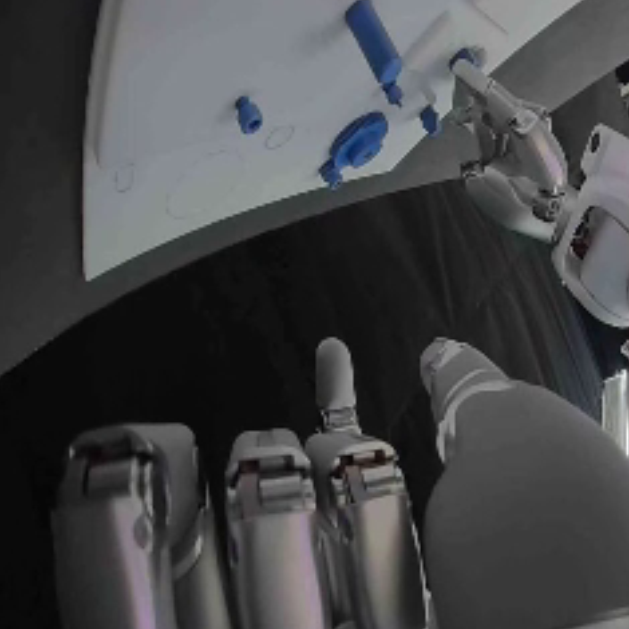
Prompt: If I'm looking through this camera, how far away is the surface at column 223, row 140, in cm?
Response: 23.2 cm or so.

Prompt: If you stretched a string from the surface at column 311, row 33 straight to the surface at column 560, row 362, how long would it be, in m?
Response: Roughly 2.276 m.

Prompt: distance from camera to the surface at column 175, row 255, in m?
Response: Somewhere near 0.333 m.

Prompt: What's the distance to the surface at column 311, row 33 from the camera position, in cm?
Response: That's 17.5 cm.

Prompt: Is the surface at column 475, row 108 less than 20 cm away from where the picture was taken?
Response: Nope

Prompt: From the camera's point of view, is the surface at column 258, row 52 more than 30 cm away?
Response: Nope

